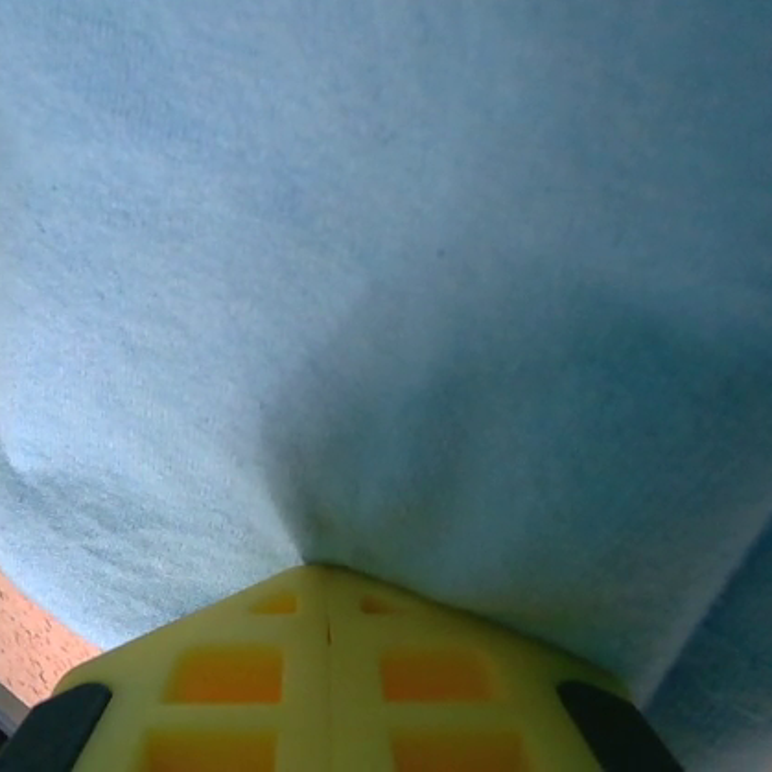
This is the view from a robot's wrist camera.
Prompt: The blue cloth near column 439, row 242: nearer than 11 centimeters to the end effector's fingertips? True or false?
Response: True.

